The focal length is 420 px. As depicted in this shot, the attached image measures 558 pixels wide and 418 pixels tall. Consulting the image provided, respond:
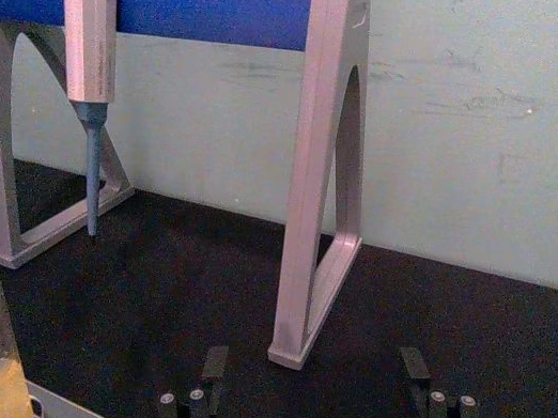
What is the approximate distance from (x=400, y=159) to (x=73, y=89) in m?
0.263

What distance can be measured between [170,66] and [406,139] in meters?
0.246

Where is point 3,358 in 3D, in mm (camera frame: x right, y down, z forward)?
(-116, 63, 178)

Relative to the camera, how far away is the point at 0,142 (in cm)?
35.5

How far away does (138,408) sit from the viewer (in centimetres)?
27.0

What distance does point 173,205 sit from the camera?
1.610 feet

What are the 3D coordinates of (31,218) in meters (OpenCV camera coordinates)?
(-0.268, 0.011, 0.464)

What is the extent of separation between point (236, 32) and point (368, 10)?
80 millimetres

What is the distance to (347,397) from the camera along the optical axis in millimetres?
275

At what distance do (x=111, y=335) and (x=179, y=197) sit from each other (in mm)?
216

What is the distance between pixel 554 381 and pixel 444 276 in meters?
0.122

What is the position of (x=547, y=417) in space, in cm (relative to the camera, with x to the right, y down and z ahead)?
(17.5, 13.5, 25.9)

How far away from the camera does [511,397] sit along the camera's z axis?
0.272m

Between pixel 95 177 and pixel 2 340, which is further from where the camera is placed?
pixel 95 177

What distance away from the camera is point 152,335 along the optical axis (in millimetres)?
323

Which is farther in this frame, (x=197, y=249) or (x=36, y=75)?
(x=36, y=75)

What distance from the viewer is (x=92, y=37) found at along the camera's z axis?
0.268m

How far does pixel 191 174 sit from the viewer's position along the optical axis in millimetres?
487

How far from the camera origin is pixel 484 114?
33.3cm

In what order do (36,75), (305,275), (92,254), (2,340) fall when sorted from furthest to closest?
(36,75), (92,254), (305,275), (2,340)

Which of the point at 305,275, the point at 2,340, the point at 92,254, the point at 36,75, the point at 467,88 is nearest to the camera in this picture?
the point at 2,340

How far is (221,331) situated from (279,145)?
0.634ft
